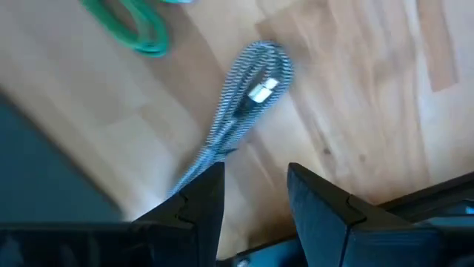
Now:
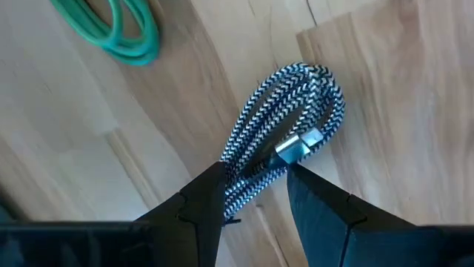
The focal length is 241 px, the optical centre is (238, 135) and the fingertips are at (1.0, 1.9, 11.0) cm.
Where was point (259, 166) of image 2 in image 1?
[240, 109]
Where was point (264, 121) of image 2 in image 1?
[242, 81]
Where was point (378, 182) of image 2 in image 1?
[323, 113]
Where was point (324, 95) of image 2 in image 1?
[276, 59]
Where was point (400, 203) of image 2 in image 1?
[340, 126]
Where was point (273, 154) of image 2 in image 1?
[247, 99]
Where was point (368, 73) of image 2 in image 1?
[304, 42]
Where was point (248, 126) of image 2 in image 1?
[232, 86]
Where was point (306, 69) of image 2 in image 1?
[264, 44]
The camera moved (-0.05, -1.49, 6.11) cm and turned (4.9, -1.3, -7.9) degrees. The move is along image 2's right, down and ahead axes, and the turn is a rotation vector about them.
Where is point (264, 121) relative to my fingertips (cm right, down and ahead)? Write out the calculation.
In image 1: (242, 81)
Lens distortion: small
Without the rotation = (242, 81) rotated by (-4.9, 1.3, 7.9) degrees = (253, 104)
Parallax in y = 104 - 121 = -17 px
Pixels from centre = 104 - 135 = -31 px
Depth = (focal length × move down - pixels from centre × move ahead) / parallax = (241 × (-1.49) - (-31) × 6.11) / (-17) = (-359.09 - (-189.41)) / (-17) = -169.68 / (-17) = 10.0 cm
Right of the camera = (x - centre x) × depth / focal length = (264 - 238) × 10.0 / 241 = 1.1 cm
Down from the camera = (y - centre y) × depth / focal length = (121 - 135) × 10.0 / 241 = -0.6 cm
Offset = (right, down, depth) - fingertips = (1.1, -0.6, 10.0) - (1.0, 1.9, 11.0) = (0.1, -2.5, -1.0) cm
Would closing now pinch that exact spot? no
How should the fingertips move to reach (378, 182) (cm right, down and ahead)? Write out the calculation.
In image 1: (323, 113)
Lens distortion: small
Without the rotation = (323, 113) rotated by (-4.9, 1.3, 7.9) degrees = (330, 146)
Parallax in x = 330 - 378 = -48 px
Pixels from centre = 330 - 238 = 92 px
Depth = (focal length × move right - pixels from centre × move ahead) / parallax = (241 × (-0.05) - 92 × 6.11) / (-48) = (-12.05 - 562.12) / (-48) = -574.17 / (-48) = 12.0 cm
Right of the camera = (x - centre x) × depth / focal length = (378 - 238) × 12.0 / 241 = 7.0 cm
Down from the camera = (y - centre y) × depth / focal length = (182 - 135) × 12.0 / 241 = 2.3 cm
Offset = (right, down, depth) - fingertips = (7.0, 2.3, 12.0) - (1.0, 1.9, 11.0) = (6.0, 0.4, 1.0) cm
Would closing now pinch that exact spot? no
